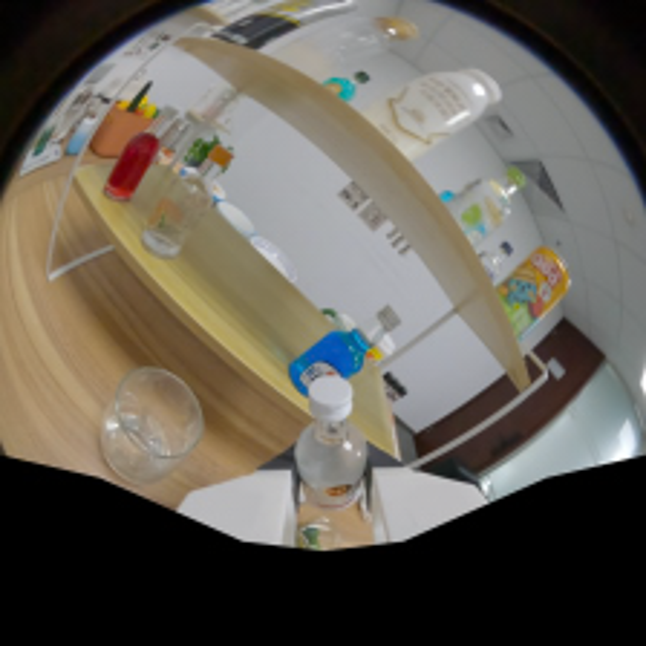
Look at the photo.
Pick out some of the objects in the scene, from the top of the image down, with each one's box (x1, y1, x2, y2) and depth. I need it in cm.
1. clear glass bottle: [141, 167, 213, 260]; 14.3 cm
2. clear plastic bottle: [447, 167, 525, 245]; 13.3 cm
3. blue bottle: [288, 329, 375, 395]; 19.0 cm
4. clear drinking glass: [101, 366, 205, 485]; 17.4 cm

